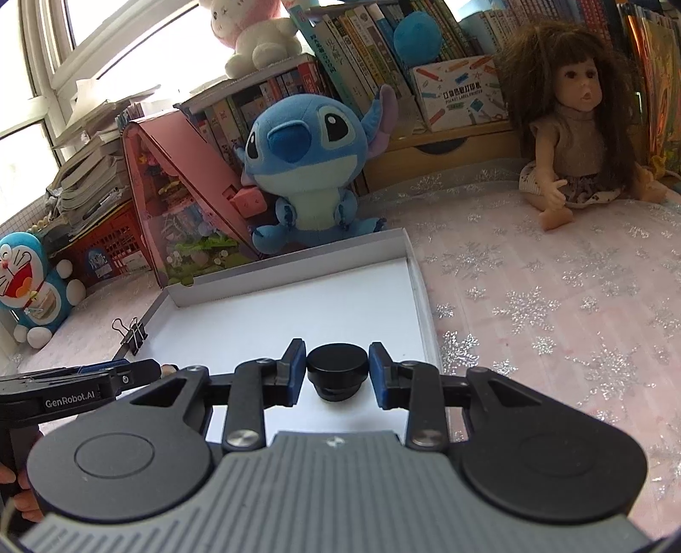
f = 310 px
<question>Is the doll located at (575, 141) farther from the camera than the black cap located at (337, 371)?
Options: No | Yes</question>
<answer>Yes</answer>
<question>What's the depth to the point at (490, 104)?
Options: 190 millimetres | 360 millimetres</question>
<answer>360 millimetres</answer>
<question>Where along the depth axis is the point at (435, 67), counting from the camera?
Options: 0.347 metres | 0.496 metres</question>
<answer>0.347 metres</answer>
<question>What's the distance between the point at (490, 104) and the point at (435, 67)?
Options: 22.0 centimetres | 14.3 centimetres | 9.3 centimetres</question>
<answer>9.3 centimetres</answer>
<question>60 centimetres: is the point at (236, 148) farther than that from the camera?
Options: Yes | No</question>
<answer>No</answer>
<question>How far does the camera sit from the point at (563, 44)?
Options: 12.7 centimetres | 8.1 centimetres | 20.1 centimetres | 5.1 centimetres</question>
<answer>20.1 centimetres</answer>
